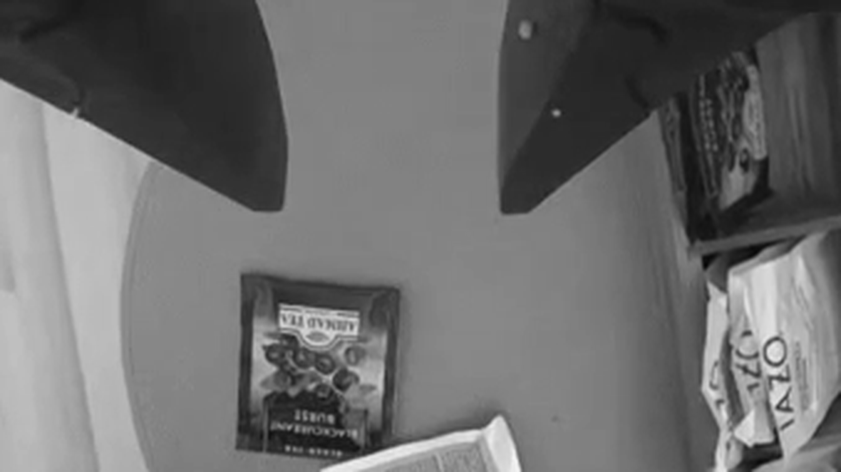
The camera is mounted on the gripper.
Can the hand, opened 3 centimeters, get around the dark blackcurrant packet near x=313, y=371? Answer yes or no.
no
